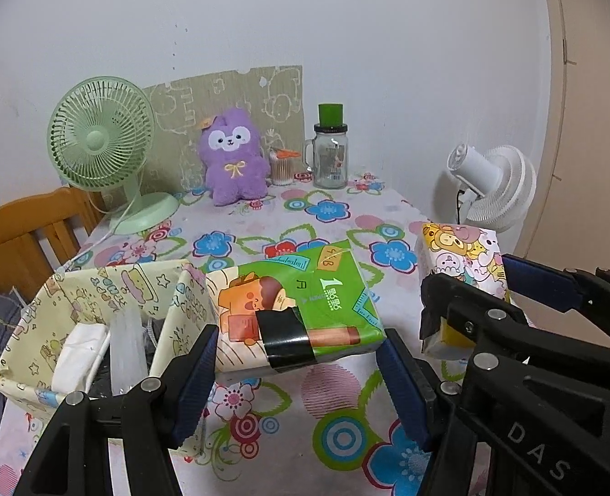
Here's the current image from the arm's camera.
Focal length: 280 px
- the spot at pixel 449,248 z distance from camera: 14cm
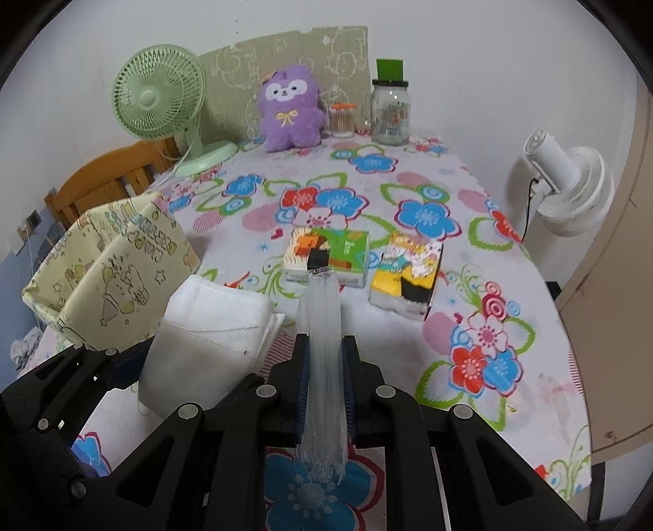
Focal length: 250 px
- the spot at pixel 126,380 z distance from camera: 9cm
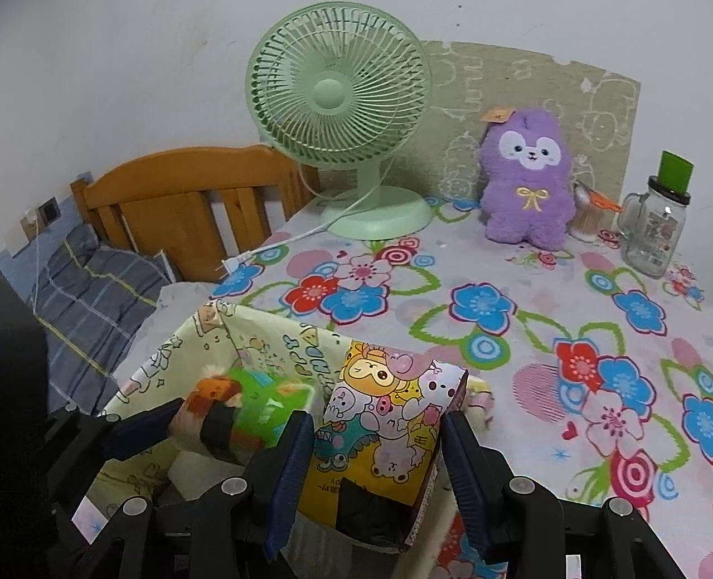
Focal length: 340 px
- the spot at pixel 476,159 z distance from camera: 54cm
